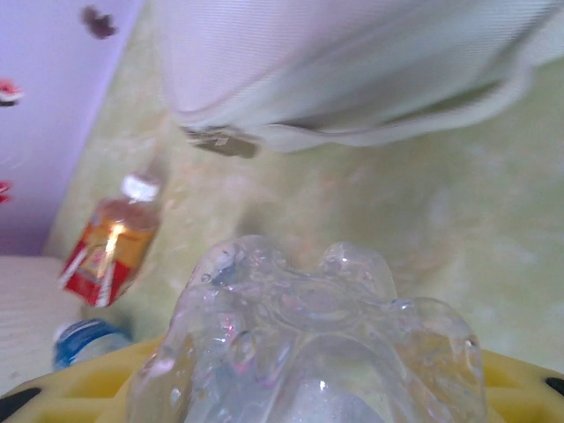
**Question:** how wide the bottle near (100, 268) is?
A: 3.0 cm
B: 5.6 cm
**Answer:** B

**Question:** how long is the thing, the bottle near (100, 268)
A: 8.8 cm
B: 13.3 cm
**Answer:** B

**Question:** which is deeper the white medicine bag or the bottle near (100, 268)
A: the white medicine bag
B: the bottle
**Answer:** B

